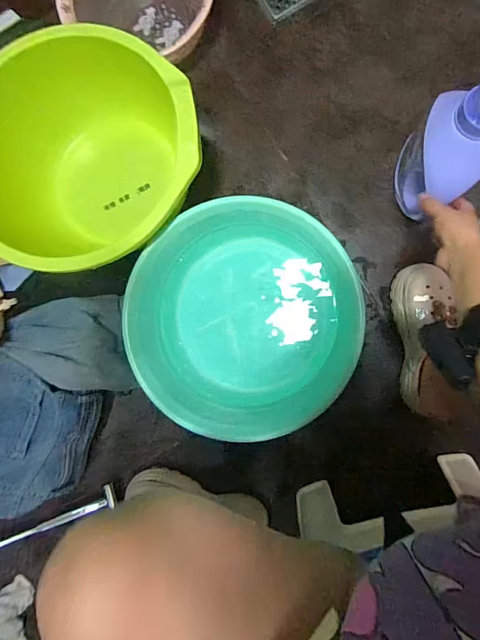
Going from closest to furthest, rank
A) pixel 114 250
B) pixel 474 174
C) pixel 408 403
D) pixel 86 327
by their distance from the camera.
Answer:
pixel 474 174 < pixel 114 250 < pixel 408 403 < pixel 86 327

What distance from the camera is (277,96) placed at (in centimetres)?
73.5

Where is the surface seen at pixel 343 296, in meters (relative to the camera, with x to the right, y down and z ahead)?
(0.170, -0.041, 0.624)

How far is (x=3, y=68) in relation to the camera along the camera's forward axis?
2.104 feet

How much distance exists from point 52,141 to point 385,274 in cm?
68.4

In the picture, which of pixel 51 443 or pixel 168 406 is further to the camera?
pixel 51 443

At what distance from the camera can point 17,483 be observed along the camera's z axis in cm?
77.1

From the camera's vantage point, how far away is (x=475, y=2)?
64.8 cm

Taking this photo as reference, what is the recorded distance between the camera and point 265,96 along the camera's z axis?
2.434ft

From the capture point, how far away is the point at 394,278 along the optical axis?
2.263 ft

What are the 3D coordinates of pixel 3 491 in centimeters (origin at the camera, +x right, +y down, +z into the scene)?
(-41.0, 29.3, 76.9)

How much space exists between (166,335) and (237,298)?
0.480ft

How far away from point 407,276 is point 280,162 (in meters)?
0.331

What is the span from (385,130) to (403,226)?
19.5 centimetres

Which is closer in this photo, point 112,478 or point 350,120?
point 350,120

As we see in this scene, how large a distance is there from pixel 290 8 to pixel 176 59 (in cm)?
26.0

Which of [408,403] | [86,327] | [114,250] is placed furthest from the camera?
[86,327]

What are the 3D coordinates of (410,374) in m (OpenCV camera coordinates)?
(0.294, 0.090, 0.664)

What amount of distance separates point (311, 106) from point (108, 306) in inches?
22.34

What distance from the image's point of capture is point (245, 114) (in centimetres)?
75.2

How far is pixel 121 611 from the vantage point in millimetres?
322

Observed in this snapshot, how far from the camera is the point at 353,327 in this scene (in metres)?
0.610

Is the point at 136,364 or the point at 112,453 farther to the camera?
the point at 112,453
